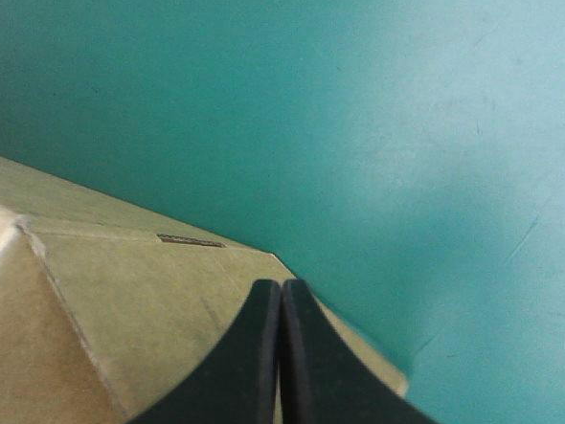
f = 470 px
What distance separates the point at <379, 248> from the camera in inches? Just the number. 10.2
quick q: the point at <438, 78> under 22 inches from the cam? yes
From where the camera is, is the point at <549, 339> the more distant one compared to the point at <247, 32>? no
From this vantage point, how far off is the point at <292, 17> in inches? Just the number. 10.6
